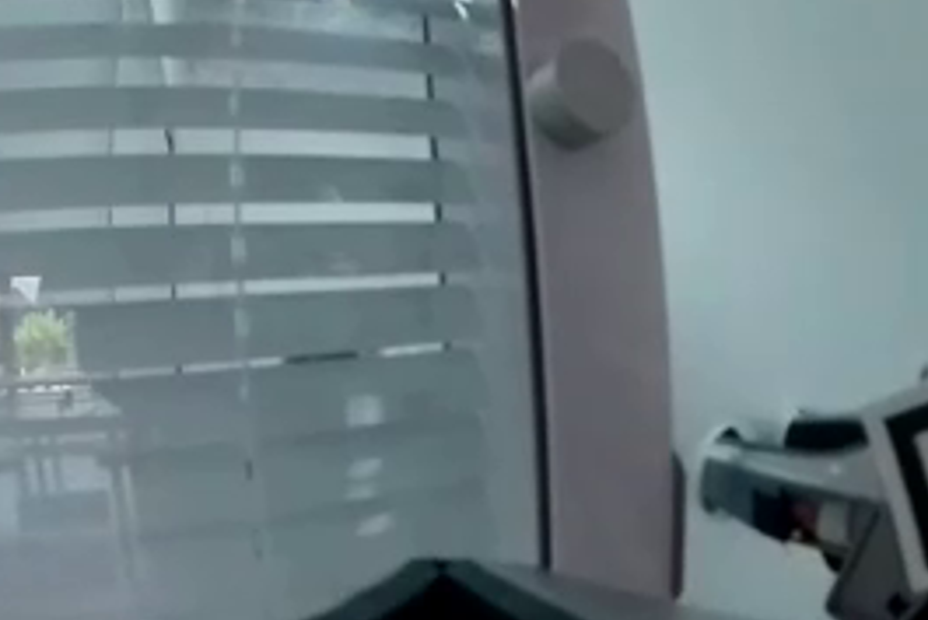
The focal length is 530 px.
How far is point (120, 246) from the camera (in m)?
0.123
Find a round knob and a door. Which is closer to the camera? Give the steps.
Round knob: pixel (579, 89), depth ~ 15.5 cm
Door: pixel (786, 117), depth ~ 28.8 cm
Compare the depths: 15.5 < 28.8
Answer: round knob
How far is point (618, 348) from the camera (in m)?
0.165
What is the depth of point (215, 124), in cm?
13.1
